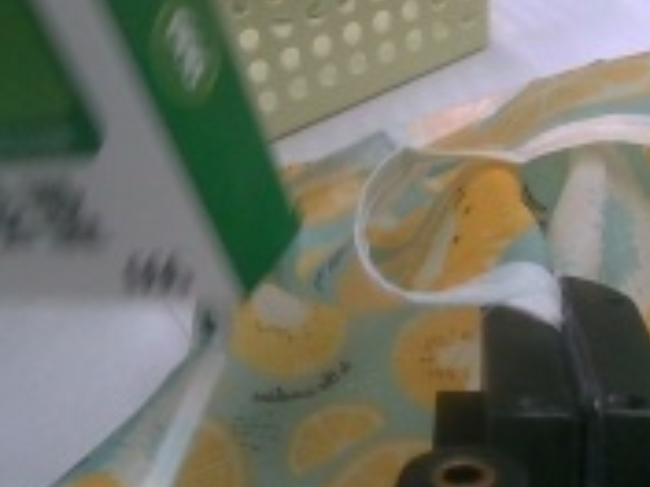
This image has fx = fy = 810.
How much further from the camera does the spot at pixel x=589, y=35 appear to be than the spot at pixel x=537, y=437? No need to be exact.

around 32 cm

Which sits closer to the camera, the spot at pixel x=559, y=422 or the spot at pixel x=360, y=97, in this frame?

the spot at pixel x=559, y=422

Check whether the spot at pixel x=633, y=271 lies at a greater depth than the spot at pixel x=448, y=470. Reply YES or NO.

YES

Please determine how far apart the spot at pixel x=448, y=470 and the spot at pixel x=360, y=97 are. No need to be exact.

around 33 cm

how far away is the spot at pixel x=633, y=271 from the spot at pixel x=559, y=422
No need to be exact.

around 10 cm

